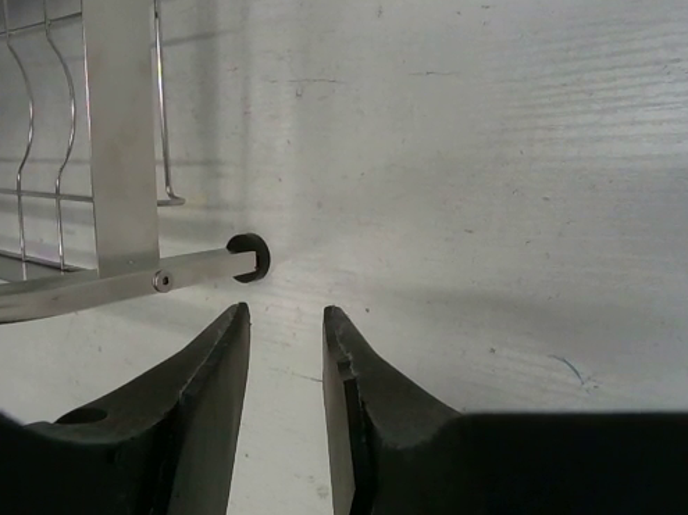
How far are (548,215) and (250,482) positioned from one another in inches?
7.94

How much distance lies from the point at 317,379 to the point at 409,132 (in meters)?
0.118

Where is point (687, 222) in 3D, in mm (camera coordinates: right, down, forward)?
(102, -10, 168)

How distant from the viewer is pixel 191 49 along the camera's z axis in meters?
0.264

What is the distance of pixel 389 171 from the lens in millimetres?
217

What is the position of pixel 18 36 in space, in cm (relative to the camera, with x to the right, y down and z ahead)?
(-21.5, -14.6, 34.4)

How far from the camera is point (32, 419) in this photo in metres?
0.405

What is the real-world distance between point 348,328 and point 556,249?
0.097 metres

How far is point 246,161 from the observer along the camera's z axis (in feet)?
0.836

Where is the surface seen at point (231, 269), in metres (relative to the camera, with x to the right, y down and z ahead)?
(-0.050, 0.006, 0.237)

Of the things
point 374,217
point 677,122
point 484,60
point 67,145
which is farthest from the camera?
point 67,145

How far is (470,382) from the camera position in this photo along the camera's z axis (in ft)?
0.694

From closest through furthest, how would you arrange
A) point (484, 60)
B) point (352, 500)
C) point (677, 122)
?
point (352, 500), point (677, 122), point (484, 60)

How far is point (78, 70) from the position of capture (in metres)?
0.315

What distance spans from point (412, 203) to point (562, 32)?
0.250 ft

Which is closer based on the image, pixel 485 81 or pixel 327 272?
pixel 485 81

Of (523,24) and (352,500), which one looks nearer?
(352,500)

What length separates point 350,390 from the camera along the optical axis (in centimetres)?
8.9

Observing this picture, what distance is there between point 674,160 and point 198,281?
17.1 centimetres

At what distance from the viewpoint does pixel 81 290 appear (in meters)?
0.175

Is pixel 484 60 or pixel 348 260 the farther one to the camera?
pixel 348 260

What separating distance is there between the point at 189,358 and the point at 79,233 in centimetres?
27.5

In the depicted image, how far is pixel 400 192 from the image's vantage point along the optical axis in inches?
8.51
